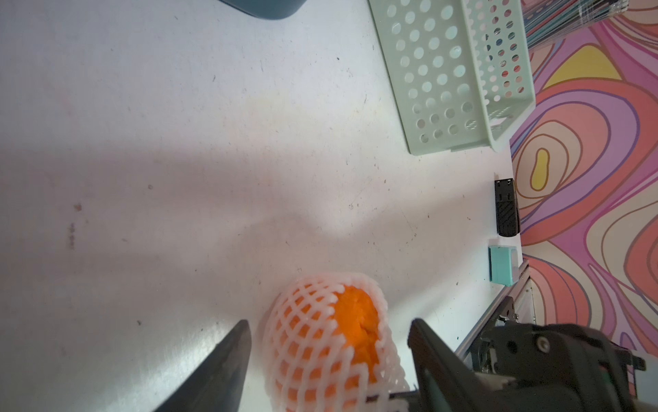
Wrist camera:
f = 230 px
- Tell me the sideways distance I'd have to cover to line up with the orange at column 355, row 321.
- right 1.2 cm
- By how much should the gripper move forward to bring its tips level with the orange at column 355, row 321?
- 1.4 cm
